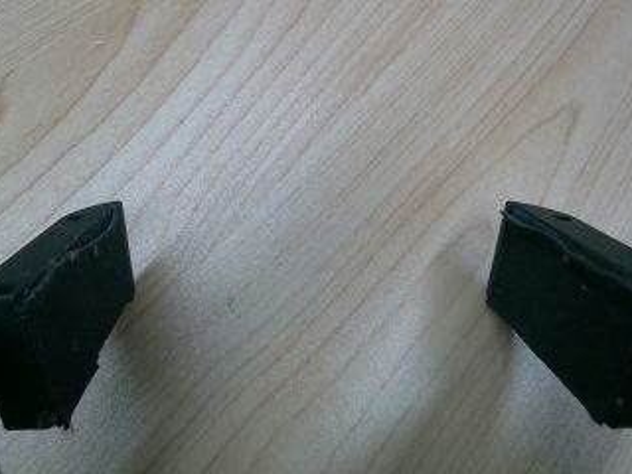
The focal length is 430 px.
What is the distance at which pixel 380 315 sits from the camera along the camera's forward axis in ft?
0.33

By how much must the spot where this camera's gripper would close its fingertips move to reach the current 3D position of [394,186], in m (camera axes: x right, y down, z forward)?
(0.020, -0.015, 0.002)

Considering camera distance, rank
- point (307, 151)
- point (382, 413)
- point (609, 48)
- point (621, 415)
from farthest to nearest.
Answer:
1. point (609, 48)
2. point (307, 151)
3. point (382, 413)
4. point (621, 415)

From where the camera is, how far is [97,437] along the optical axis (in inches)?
3.32

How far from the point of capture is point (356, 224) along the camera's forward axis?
10.9 centimetres

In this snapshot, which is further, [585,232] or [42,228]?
[42,228]

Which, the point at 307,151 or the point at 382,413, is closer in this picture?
the point at 382,413

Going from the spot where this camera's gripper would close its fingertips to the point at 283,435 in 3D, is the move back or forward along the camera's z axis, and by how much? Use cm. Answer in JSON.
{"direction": "back", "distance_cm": 2.4}

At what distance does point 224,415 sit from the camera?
88 millimetres

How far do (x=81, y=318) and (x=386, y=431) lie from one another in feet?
0.21

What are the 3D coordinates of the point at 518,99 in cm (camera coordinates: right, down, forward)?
(5.9, -4.0, 13.0)

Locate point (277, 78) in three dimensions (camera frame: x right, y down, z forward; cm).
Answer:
(-1.2, -4.7, 12.6)

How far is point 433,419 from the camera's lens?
3.62 inches

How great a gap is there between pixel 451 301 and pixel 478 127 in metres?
0.05

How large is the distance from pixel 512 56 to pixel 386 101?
45mm

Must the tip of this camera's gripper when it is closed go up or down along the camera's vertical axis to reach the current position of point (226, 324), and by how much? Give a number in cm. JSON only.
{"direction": "down", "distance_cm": 1.8}

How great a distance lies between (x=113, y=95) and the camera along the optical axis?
4.71 inches

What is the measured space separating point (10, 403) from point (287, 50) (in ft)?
0.38

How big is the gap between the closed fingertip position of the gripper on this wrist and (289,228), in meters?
0.01

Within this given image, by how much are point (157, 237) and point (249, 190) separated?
26mm

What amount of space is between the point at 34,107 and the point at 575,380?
0.474 ft

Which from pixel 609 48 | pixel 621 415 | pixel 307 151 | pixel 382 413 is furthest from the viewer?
pixel 609 48

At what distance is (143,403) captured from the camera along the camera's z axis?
0.09 meters

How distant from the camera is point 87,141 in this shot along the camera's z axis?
113mm

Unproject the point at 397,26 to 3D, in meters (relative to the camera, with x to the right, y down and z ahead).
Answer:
(0.026, -0.067, 0.139)

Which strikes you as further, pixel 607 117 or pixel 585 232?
pixel 607 117

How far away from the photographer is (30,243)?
0.230ft
